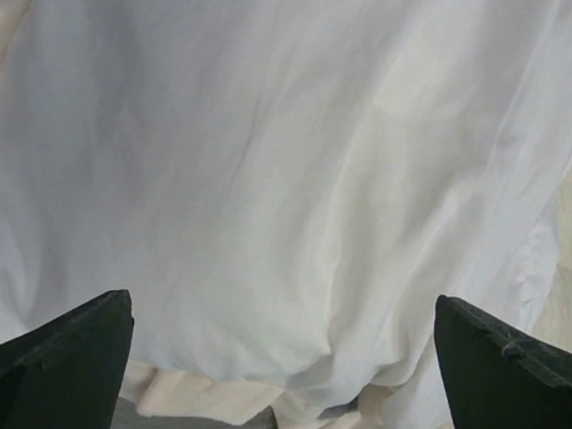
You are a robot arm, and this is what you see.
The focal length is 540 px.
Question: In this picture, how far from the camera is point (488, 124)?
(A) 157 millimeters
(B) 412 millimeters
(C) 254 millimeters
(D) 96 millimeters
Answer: (C) 254 millimeters

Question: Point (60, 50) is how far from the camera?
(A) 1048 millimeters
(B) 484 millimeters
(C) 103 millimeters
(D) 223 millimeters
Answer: (D) 223 millimeters

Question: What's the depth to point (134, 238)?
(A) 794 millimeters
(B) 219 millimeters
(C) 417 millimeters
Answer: (B) 219 millimeters

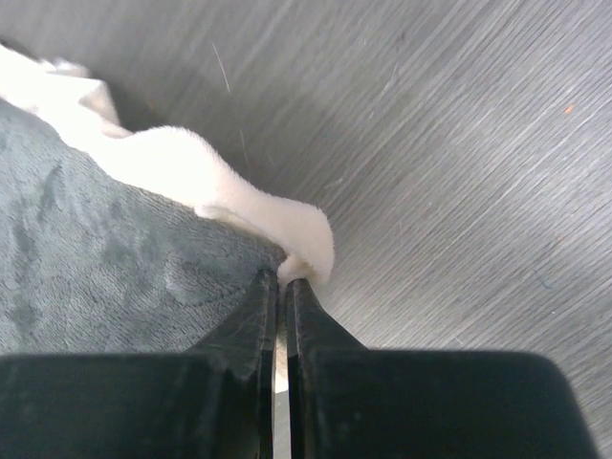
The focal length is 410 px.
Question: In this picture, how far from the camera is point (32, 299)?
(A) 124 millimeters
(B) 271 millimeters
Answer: (B) 271 millimeters

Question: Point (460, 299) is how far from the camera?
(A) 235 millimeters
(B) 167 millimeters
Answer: (A) 235 millimeters

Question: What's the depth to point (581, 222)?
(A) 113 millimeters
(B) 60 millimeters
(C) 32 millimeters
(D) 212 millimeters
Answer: (D) 212 millimeters

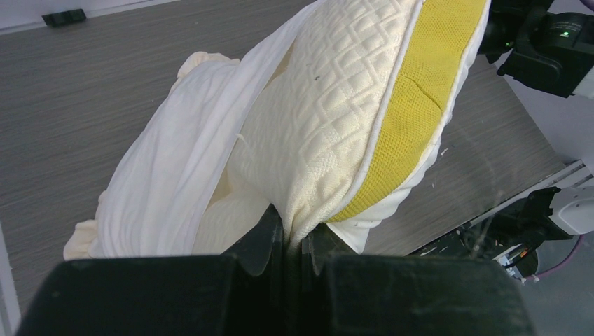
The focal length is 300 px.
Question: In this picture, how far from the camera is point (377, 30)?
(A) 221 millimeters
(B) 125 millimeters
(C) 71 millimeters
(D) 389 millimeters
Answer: (B) 125 millimeters

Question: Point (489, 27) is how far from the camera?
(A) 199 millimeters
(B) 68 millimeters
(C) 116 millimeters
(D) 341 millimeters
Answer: (D) 341 millimeters

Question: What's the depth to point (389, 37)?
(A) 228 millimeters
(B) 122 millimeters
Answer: (B) 122 millimeters

